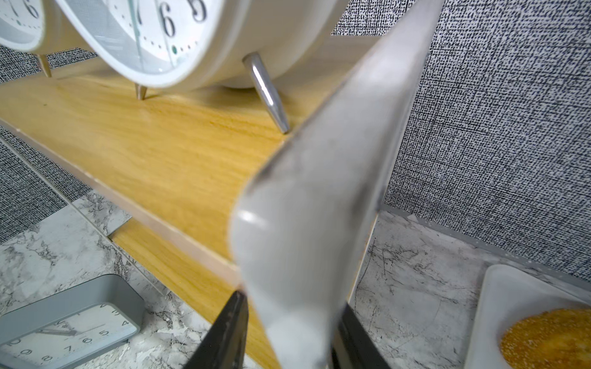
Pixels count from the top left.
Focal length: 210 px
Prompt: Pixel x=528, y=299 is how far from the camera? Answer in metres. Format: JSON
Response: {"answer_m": 0.338}

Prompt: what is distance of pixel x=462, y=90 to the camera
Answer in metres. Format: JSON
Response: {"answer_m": 0.326}

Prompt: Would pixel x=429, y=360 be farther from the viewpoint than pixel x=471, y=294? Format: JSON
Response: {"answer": false}

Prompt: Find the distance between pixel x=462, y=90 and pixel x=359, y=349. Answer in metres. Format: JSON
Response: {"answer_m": 0.389}

